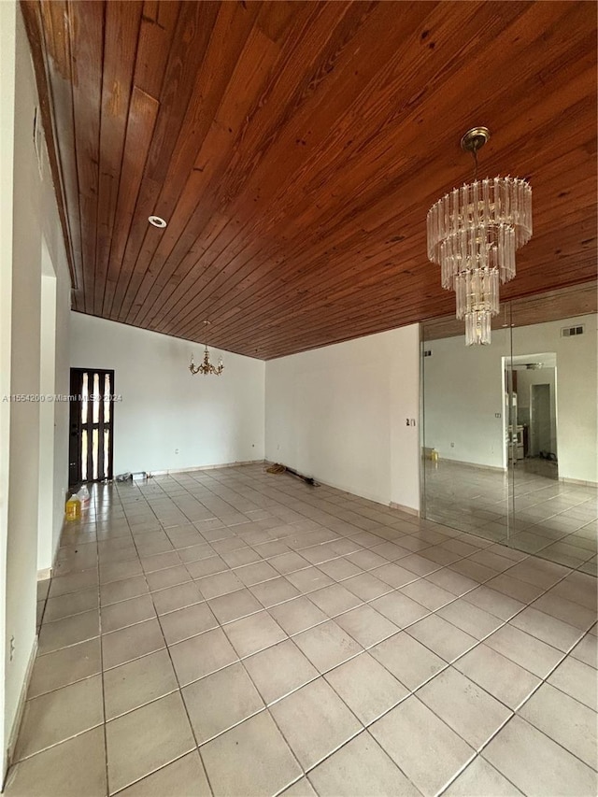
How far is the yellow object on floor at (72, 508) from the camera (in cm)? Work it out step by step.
Edge pixels: (73, 495), (72, 521)
Actual size ≈ 33.9 cm
Apparent size = √((73 - 72)² + (521 - 495)²) = 26 px
Focal length ≈ 310 px
Distance = focal length · actual size / apparent size = 310 · 33.9 / 26 = 404.2 cm
